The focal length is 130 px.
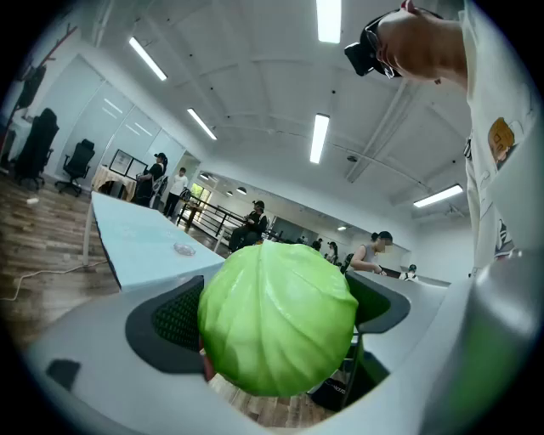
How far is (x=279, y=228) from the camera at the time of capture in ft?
18.254

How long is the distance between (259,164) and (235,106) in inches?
73.90

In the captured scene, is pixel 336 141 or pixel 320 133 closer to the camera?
pixel 320 133

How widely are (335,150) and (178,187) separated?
4.593 m

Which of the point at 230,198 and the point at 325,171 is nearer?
the point at 325,171

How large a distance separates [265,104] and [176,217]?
4.344 metres

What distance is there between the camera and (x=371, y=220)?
3158mm

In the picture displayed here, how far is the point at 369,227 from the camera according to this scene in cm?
314.6

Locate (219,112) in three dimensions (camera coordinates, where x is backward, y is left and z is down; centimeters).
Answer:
(-304.3, 157.1, -304.9)

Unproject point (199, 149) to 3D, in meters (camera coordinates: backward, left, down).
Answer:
(-4.063, 2.709, -2.415)

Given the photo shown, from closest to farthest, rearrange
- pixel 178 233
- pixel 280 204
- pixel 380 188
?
pixel 178 233 → pixel 380 188 → pixel 280 204

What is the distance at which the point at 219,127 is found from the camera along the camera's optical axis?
372.8 centimetres

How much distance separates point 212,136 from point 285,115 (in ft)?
6.817

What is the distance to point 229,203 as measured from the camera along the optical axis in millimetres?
5951

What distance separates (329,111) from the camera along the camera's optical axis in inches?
79.99

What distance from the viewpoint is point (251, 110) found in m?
2.818

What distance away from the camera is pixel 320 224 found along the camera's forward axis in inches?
206.79
